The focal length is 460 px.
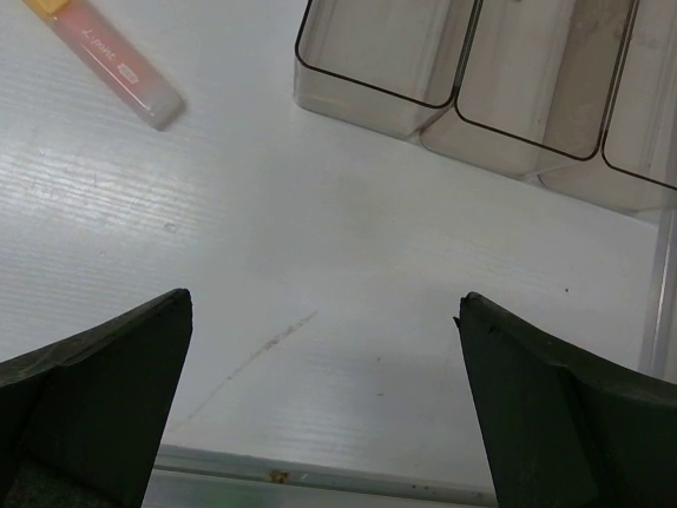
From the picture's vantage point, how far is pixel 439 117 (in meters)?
0.23

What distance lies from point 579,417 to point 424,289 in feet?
0.65

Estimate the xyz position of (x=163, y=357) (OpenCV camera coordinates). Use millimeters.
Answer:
(-48, 28, 127)

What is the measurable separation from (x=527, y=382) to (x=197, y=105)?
0.23 m

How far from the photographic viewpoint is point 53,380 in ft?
0.26

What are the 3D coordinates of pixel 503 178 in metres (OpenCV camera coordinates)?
(0.099, -0.046, 0.277)

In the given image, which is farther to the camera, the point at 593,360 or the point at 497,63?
the point at 497,63

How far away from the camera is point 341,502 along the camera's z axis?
0.27 m

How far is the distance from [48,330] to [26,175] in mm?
84

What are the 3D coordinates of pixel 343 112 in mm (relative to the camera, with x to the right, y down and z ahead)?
(3, -77, 250)

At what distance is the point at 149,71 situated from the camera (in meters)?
0.25

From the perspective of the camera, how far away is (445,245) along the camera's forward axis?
10.77 inches

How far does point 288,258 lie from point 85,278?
0.11 meters

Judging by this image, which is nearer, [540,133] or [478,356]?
[478,356]

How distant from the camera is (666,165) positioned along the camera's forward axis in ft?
0.95

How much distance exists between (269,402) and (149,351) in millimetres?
155

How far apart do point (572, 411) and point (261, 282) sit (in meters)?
0.20

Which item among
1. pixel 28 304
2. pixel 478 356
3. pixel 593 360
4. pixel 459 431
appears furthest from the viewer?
pixel 459 431

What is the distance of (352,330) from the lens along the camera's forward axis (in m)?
0.27

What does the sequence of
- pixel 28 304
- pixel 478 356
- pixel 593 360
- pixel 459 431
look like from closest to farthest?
pixel 593 360 → pixel 478 356 → pixel 28 304 → pixel 459 431

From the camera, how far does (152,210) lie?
0.25 meters

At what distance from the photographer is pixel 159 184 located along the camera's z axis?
0.832 ft

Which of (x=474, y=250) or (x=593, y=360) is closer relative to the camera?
(x=593, y=360)
